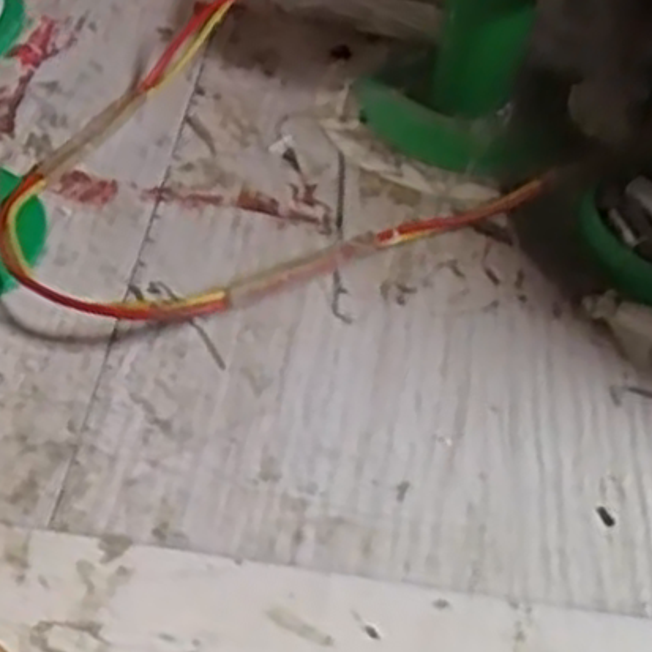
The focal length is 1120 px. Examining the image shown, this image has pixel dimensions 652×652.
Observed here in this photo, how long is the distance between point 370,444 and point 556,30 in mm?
181

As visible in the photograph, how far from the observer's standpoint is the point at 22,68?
0.37 m

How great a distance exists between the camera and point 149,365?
0.28 metres

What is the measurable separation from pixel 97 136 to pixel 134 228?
43 millimetres

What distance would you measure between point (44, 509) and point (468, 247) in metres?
0.14

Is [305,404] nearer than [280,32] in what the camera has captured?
Yes

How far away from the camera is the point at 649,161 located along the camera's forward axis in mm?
336

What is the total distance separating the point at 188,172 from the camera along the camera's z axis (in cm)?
33.7

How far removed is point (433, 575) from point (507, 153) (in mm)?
155

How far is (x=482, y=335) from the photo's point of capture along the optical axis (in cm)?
29.7

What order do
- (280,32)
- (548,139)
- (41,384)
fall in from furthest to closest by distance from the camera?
(280,32) → (548,139) → (41,384)

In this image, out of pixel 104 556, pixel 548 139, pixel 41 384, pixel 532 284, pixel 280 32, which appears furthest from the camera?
pixel 280 32

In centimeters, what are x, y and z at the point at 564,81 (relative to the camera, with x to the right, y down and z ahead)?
(7.9, -8.1, 37.4)

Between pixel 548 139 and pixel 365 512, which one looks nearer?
pixel 365 512

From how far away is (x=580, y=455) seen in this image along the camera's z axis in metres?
0.27

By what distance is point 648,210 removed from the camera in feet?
1.05

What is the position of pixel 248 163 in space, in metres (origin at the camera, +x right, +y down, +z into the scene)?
(-0.024, -0.050, 0.341)

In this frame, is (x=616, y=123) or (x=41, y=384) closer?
(x=41, y=384)

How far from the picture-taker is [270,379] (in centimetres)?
27.7

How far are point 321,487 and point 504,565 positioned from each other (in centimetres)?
4.4

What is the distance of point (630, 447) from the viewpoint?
10.77 inches

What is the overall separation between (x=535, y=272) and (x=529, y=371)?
0.128ft

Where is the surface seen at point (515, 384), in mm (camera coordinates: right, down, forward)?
(47, 15, 283)
